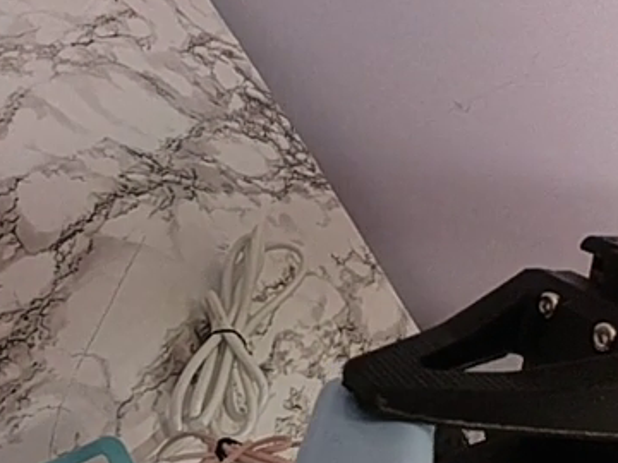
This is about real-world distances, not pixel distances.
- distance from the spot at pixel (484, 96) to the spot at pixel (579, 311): 22.1 inches
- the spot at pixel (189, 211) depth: 18.1 inches
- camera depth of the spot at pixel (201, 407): 13.4 inches
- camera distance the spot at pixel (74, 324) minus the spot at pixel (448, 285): -15.2 inches
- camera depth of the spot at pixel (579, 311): 5.1 inches
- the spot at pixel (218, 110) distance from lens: 22.8 inches
